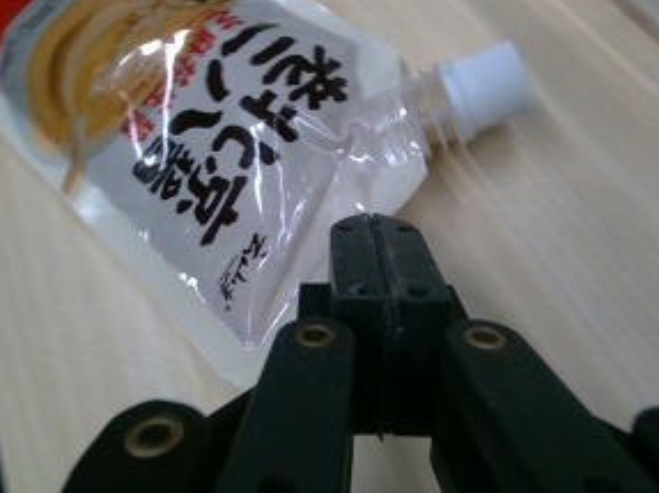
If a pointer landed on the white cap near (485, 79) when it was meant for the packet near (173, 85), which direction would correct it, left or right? Left
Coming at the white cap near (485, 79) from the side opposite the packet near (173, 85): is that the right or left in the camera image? Right
